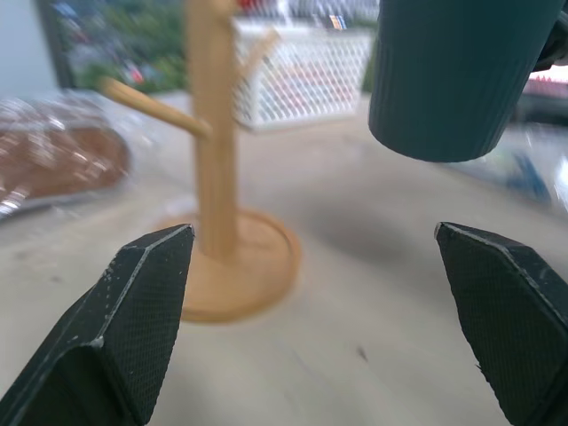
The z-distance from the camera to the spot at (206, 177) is 23 cm.
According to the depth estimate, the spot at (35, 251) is 28 cm from the camera.
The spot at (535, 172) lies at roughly 42 cm from the camera.
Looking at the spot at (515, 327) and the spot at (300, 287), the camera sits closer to the spot at (515, 327).
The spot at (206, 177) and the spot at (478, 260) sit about 18 cm from each other.
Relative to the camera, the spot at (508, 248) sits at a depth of 7 cm.
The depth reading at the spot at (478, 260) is 8 cm.
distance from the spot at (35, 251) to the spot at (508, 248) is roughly 32 cm
